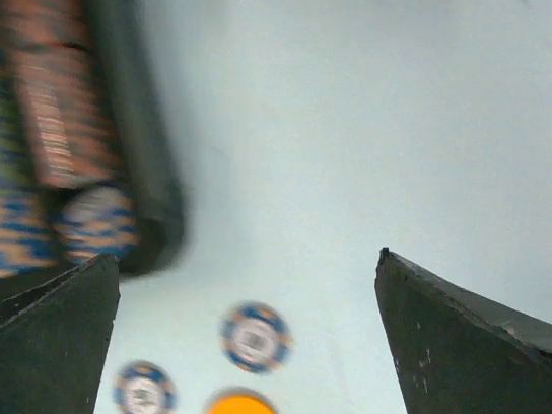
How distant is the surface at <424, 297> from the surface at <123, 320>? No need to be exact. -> Approx. 22 cm
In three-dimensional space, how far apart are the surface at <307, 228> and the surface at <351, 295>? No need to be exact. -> Approx. 5 cm
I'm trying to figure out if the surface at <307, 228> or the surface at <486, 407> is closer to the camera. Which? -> The surface at <486, 407>
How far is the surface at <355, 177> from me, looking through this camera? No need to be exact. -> Approx. 26 cm
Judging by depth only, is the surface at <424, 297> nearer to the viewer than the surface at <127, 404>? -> Yes
